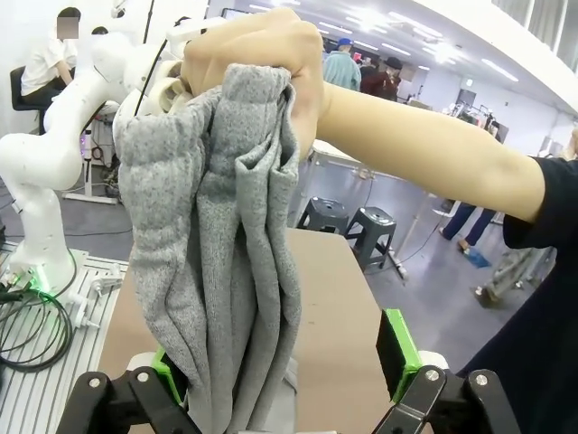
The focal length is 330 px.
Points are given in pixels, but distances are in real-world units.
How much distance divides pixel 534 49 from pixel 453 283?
3718 mm

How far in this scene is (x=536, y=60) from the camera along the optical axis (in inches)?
132.50

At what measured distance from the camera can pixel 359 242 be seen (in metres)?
2.503

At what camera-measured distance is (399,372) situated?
10.6 centimetres

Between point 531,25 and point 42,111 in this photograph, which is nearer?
point 42,111

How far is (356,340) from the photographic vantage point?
654mm

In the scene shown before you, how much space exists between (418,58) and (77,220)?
613.5 centimetres

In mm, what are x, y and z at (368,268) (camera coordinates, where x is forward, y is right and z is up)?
(2518, 620, -346)

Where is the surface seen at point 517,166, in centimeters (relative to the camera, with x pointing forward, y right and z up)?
(31.8, 27.1, 6.9)

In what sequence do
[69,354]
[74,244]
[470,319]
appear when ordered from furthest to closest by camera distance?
[470,319] > [74,244] > [69,354]

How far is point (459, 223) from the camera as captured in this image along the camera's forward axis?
318.4cm

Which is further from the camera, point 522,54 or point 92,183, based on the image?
point 522,54

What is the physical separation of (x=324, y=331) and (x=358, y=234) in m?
2.040

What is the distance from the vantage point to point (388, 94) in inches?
142.54

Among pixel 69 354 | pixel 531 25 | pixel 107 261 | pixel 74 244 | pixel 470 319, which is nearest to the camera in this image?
pixel 69 354

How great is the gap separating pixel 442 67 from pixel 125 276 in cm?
662.2

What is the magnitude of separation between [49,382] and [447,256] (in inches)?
129.60

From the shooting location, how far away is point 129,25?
1971 mm

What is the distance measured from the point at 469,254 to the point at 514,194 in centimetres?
326.9

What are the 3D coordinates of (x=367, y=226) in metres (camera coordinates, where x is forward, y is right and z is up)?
(2.350, 0.568, -0.011)

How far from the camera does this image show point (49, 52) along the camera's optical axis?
172.2 cm

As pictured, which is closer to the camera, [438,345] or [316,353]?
[316,353]

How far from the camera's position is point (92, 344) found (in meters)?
0.613
